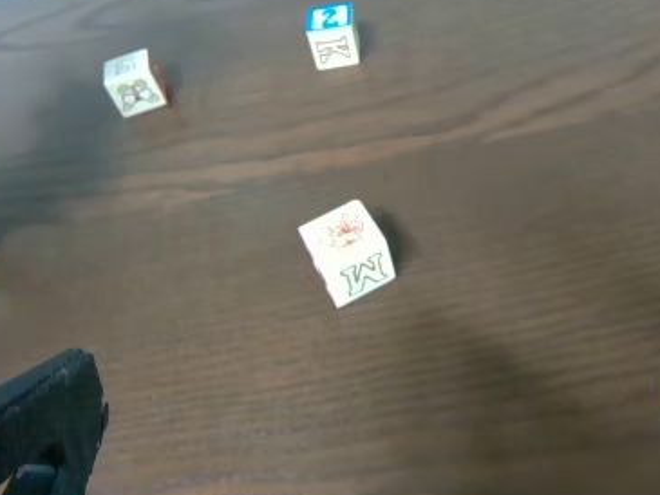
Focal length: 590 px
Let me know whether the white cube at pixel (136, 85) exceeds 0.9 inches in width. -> Yes
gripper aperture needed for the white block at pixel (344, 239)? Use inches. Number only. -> 1.2
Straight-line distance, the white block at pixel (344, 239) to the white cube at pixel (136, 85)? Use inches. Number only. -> 8.1
